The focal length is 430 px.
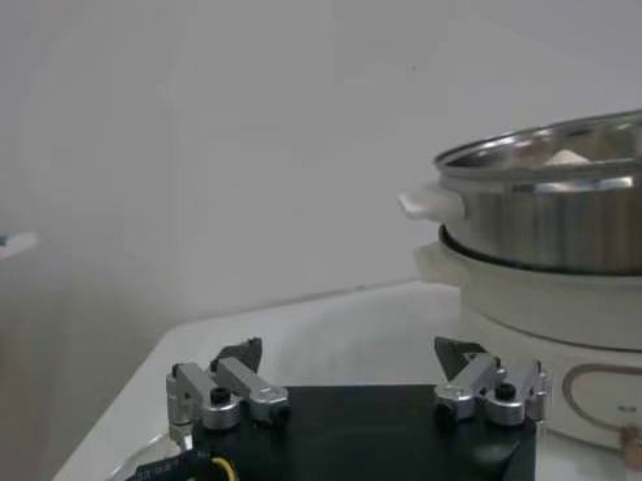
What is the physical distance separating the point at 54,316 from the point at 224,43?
0.532m

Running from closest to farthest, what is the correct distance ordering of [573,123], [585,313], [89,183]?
1. [585,313]
2. [573,123]
3. [89,183]

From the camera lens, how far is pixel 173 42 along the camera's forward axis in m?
0.611

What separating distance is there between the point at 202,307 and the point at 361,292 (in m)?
0.268

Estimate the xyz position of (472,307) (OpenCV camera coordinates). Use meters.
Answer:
(0.123, 0.055, 0.345)

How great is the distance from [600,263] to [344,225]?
443 millimetres

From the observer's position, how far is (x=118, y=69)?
62.3cm

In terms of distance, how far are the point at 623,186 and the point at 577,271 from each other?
2.28 inches

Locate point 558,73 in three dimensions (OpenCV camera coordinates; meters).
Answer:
(0.343, -0.239, 0.610)

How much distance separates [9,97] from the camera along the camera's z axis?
0.636m

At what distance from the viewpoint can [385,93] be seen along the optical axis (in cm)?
62.4

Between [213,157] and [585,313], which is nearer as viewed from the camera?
[585,313]

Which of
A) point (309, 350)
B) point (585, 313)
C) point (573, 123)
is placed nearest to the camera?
point (585, 313)

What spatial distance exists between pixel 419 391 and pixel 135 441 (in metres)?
0.389

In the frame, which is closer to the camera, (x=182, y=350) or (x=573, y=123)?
(x=573, y=123)

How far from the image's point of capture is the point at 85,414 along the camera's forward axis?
30.92 inches

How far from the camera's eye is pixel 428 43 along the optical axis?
0.604m

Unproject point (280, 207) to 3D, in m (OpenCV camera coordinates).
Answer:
(-0.063, -0.052, 0.673)

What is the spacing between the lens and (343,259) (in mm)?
693

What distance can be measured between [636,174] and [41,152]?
0.742 m

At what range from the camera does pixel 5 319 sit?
73.6cm

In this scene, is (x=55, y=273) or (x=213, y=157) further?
(x=55, y=273)

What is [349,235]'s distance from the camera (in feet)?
2.240
